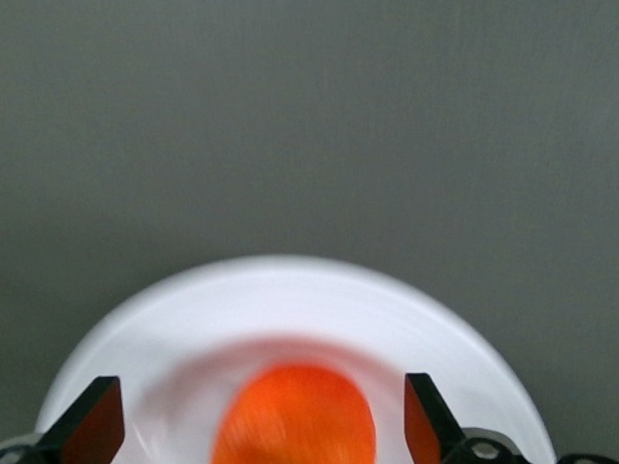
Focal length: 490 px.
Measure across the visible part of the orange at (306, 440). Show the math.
Real size ~ 6.4 cm
Opposite edges: (215, 440), (375, 440)
Size in pixels = 375 - 215 = 160 px
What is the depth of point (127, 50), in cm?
21.5
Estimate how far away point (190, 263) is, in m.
0.224
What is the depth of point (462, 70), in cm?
20.3
